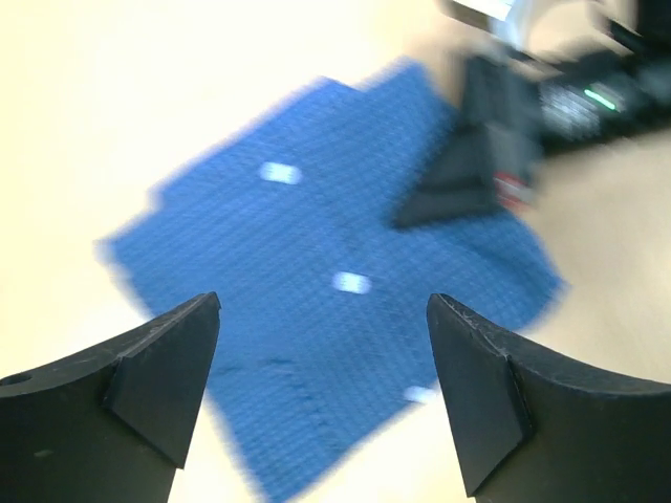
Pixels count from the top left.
How far are the tips of the gripper jaws from the pale button @ (274,172), in mm? Answer: About 175 mm.
